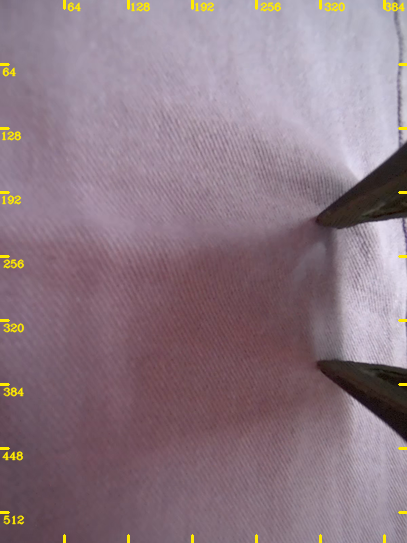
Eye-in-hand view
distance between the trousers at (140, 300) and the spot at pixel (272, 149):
7.1 centimeters.
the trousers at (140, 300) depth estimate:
6.5 centimeters.
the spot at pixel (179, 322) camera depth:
6.9 centimeters.
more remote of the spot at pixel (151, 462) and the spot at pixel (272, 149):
The spot at pixel (272, 149).
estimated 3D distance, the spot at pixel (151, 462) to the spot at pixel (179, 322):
4.1 centimeters.
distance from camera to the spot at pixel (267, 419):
7.7 centimeters.
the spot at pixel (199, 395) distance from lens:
6.9 centimeters.
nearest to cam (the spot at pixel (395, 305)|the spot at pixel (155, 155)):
The spot at pixel (155, 155).
